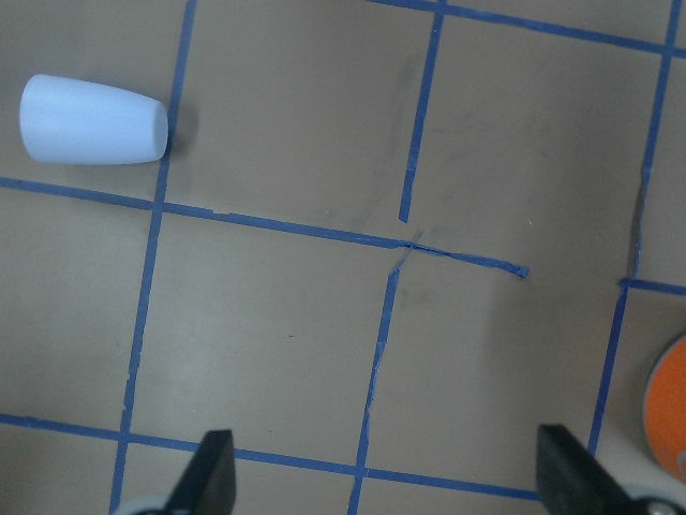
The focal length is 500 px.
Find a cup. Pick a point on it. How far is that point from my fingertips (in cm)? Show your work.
Where the fingertips would meet: pixel (382, 438), depth ≈ 16.0 cm
Cup: pixel (75, 122), depth ≈ 42.5 cm
Ahead = object depth - fingertip depth = 42.5 - 16.0 = 26.5 cm
Right of the fingertips ≈ -24.3 cm
Down from the fingertips ≈ -17.5 cm
Distance = √(ahead² + right² + down²) = √(26.5² + (-24.3)² + (-17.5)²) = 40.0 cm
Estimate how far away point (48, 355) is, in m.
0.506
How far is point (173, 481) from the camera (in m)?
0.517
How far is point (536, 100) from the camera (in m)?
0.503
